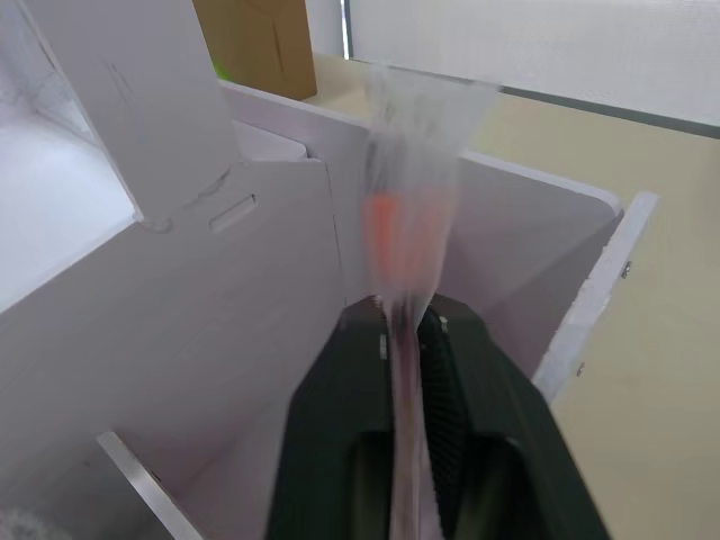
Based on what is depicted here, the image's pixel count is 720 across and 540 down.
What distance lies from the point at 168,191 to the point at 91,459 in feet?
0.305

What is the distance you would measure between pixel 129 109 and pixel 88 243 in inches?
1.56

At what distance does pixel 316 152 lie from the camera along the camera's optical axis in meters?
0.176

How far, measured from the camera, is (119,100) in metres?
0.109

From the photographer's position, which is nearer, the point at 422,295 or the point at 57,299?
the point at 422,295

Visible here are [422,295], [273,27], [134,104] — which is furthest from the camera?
[273,27]

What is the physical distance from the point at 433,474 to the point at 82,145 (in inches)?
7.85

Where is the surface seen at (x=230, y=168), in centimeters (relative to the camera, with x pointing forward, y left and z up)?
(14.4, 4.2, 3.1)

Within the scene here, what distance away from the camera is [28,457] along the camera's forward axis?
12.7 centimetres

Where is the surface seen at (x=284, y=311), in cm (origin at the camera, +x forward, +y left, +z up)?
(19.6, 3.3, -2.0)

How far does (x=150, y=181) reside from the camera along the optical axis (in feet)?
0.409

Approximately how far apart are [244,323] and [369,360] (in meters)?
0.122

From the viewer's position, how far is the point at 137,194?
0.123 m

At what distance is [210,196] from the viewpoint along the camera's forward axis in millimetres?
143

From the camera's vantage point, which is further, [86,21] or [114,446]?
[114,446]

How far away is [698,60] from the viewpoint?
0.469 metres

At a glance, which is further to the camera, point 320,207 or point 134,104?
point 320,207

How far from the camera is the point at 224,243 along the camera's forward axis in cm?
15.5

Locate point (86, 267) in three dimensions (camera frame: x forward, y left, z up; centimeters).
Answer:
(12.0, 7.5, -0.1)

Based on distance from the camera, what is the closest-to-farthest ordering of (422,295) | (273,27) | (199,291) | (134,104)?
1. (422,295)
2. (134,104)
3. (199,291)
4. (273,27)

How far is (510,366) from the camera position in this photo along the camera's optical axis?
0.067 meters
